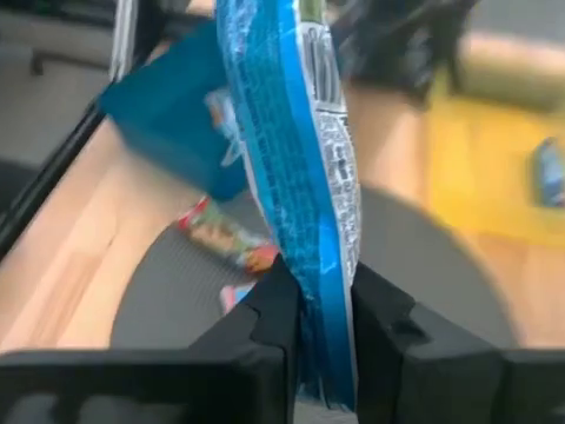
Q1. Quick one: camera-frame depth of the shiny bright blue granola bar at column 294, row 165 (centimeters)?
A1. It's about 8.8 centimeters away.

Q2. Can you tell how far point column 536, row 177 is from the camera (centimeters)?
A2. 47.3 centimeters from the camera.

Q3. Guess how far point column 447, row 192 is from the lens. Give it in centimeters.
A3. Approximately 40.0 centimeters.

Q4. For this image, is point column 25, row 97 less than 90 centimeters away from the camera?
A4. No

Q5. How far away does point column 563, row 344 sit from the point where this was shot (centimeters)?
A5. Depth: 36.2 centimeters.

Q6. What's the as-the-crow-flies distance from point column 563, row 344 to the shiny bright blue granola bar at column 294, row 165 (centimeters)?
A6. Close to 40.5 centimeters.

